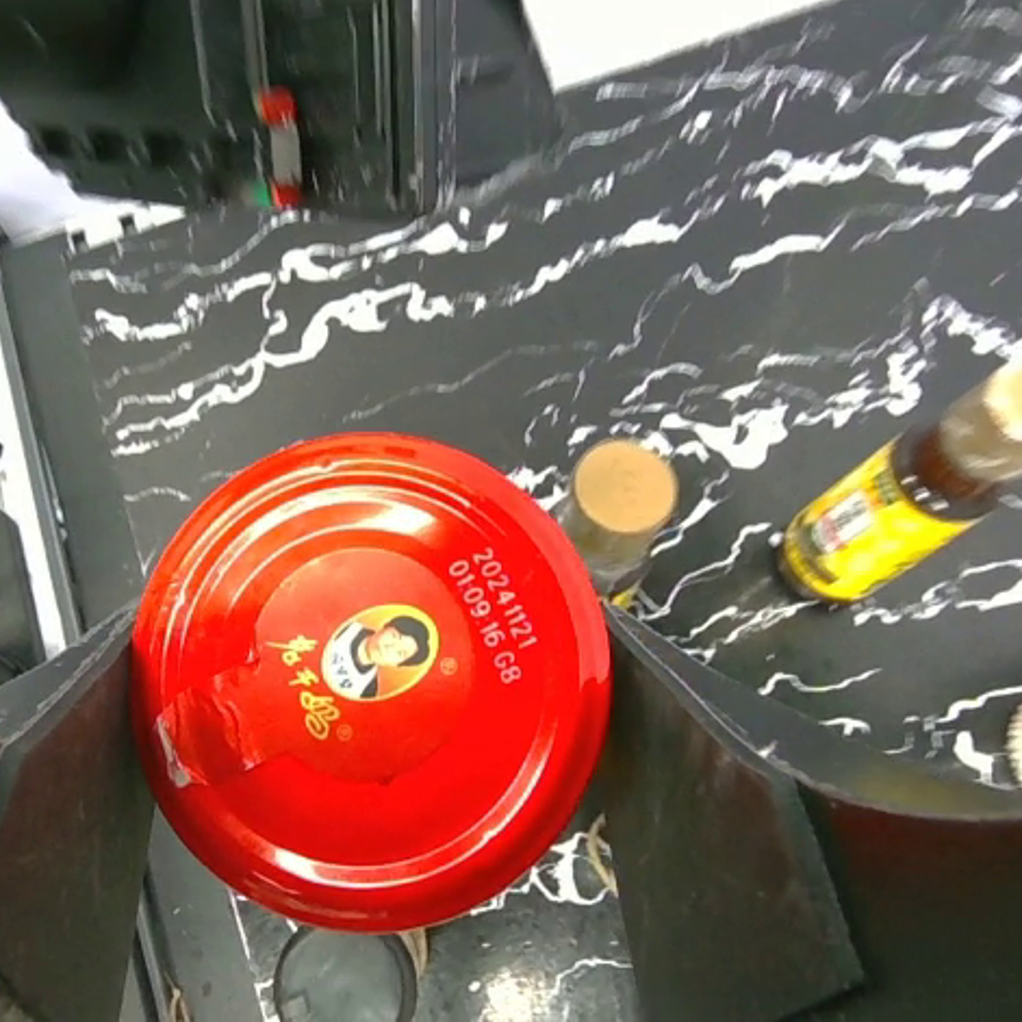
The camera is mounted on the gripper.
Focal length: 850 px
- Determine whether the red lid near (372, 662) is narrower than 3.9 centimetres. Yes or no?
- No.
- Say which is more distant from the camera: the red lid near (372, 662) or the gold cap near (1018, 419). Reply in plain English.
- The gold cap sits farther back.
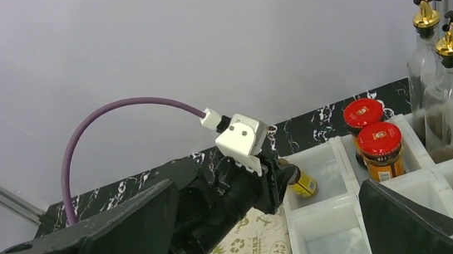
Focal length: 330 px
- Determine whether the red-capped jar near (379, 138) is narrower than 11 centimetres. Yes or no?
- Yes.
